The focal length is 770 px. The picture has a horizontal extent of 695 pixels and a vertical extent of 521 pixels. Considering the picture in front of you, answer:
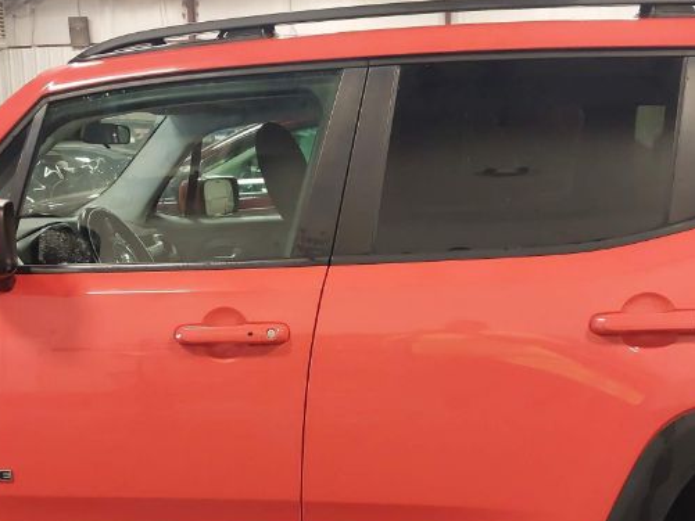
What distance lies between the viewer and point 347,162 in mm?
1866

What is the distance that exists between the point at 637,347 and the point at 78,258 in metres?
1.48

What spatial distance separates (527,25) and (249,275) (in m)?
0.87

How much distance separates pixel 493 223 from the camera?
5.94 feet

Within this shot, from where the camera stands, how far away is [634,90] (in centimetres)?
184

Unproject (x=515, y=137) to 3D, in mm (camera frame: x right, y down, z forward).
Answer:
(386, -281, 1845)

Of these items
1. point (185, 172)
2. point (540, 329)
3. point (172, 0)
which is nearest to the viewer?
point (540, 329)

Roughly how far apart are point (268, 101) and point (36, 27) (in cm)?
1409

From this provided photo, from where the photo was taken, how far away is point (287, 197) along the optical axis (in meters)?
2.01

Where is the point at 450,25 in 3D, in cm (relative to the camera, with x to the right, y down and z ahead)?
(24, -56, 191)

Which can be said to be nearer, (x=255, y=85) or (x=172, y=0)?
(x=255, y=85)

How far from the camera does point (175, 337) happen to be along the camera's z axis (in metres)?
1.76

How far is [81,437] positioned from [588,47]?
1.49m

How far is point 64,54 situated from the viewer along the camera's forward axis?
14.4m

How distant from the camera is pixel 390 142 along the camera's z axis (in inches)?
73.6

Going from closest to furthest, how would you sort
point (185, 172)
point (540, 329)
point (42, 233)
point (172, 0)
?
point (540, 329) < point (42, 233) < point (185, 172) < point (172, 0)

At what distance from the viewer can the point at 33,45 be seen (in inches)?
566

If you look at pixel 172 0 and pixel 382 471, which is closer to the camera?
pixel 382 471

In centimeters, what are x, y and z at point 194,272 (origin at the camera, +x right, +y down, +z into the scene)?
(-37, 3, 184)

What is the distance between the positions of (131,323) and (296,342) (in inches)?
15.6

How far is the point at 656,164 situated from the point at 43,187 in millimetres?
1624

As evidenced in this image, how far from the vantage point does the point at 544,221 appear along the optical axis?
1798mm

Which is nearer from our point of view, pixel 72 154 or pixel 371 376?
pixel 371 376
